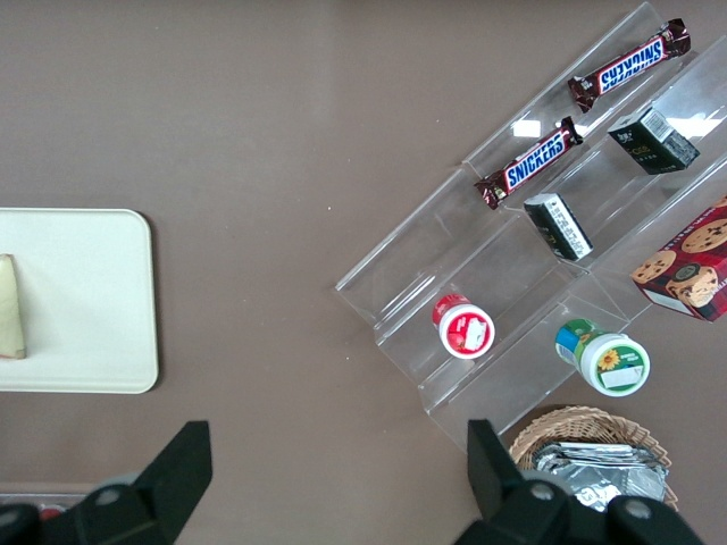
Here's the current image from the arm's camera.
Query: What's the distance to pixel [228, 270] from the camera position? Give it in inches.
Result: It's about 24.2 inches away.
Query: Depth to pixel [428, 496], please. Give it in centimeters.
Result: Maybe 65.2 centimeters.
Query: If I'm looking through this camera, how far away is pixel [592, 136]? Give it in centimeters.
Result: Depth: 55.8 centimeters.
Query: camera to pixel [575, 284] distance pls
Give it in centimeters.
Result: Close to 50.9 centimeters.
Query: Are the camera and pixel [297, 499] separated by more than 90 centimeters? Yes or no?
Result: no
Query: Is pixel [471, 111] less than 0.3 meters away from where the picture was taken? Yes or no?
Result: no
